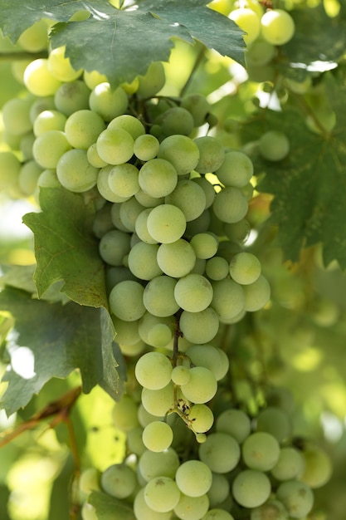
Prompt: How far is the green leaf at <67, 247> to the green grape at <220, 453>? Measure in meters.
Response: approximately 0.106m

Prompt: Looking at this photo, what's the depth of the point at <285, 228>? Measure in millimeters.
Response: approximately 481mm

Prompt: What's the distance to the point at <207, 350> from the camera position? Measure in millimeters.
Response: approximately 395mm

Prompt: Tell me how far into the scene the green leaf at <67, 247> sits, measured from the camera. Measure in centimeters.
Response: approximately 41.4cm

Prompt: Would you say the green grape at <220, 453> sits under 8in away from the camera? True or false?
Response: false

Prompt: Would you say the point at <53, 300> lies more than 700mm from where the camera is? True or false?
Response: false

